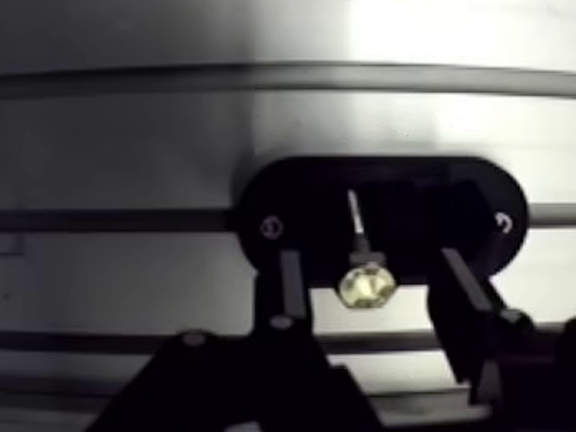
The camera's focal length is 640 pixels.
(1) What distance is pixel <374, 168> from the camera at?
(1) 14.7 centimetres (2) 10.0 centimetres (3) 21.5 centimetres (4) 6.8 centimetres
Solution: (3)
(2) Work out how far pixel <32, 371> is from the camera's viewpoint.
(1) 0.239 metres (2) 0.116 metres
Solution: (1)
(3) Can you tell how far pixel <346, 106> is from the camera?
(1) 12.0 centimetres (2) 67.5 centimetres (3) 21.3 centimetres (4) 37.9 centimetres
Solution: (3)
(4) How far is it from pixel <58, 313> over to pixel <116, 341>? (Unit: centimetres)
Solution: 2.6 centimetres
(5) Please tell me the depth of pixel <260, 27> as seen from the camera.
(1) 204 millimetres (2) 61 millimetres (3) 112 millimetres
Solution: (1)
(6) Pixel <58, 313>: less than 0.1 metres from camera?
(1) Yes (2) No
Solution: (2)
